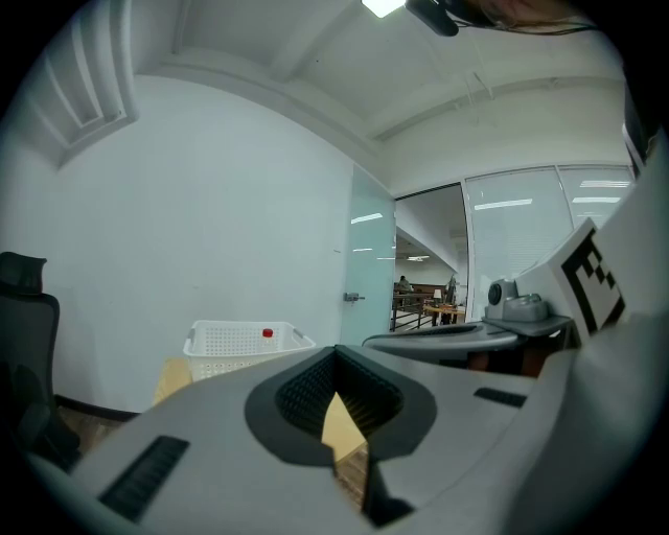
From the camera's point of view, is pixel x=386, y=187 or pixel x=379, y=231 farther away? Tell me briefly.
Pixel x=386, y=187 is more distant.

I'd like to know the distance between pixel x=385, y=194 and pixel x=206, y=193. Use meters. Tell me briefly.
Around 1.85 metres, point to point.

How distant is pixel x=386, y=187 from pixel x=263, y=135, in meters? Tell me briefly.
Estimated: 1.71 metres.

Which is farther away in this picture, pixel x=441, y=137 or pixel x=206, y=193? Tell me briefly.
Pixel x=441, y=137 is the more distant one.

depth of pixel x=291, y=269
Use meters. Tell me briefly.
1.13 metres.

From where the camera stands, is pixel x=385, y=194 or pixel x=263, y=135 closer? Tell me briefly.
Closer: pixel x=263, y=135

